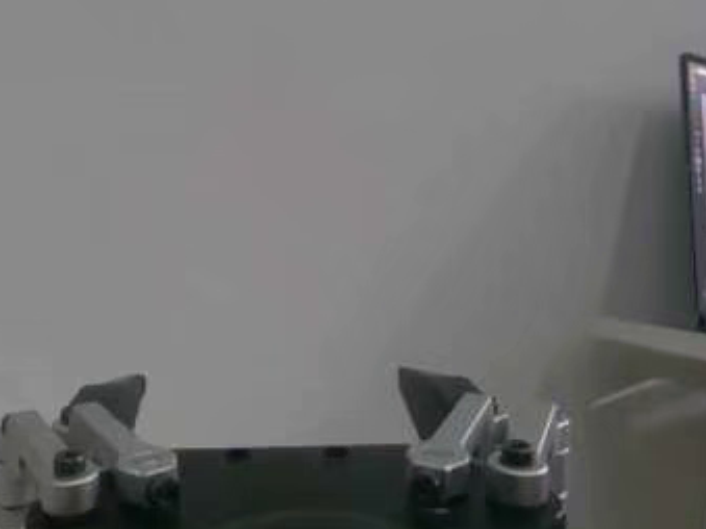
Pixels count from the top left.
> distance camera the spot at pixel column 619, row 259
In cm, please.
~66.2 centimetres
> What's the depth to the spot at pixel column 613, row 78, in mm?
~654 millimetres
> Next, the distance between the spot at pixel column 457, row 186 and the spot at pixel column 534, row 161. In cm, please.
~7.6 centimetres
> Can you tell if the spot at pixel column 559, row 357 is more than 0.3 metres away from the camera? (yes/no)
yes
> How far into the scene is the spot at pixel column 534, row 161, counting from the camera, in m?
~0.636 metres
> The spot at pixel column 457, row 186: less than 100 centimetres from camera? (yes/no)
yes
